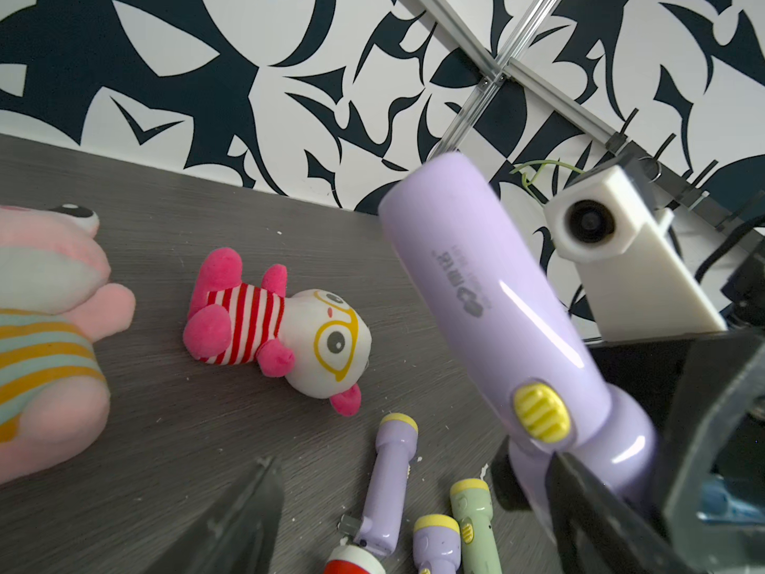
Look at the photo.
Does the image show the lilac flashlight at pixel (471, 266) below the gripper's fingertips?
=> no
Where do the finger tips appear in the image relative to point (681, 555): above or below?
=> above
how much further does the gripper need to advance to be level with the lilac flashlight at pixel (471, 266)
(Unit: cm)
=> 2.6 centimetres
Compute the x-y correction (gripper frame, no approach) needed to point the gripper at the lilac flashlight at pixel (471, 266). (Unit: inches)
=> right: 0.7 inches, up: 1.8 inches
